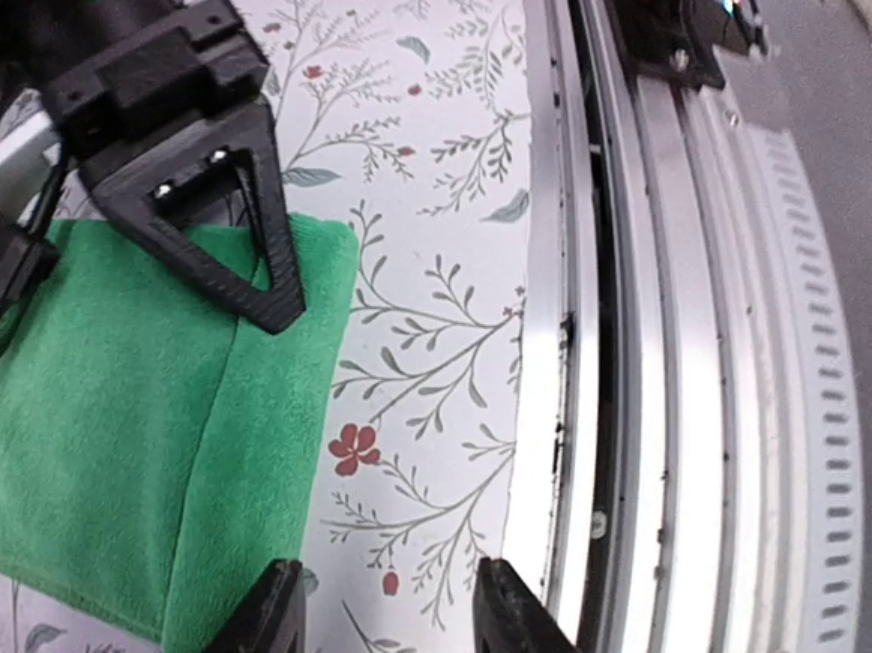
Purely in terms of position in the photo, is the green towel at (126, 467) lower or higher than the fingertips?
higher
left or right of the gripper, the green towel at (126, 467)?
left
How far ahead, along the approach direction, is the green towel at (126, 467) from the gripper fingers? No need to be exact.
6 cm
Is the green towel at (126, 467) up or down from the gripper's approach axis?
down
